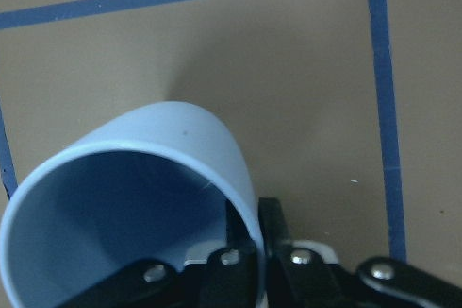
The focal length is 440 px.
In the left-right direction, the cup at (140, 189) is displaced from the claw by 5.6 cm left.
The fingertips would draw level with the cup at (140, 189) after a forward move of 7.2 cm.
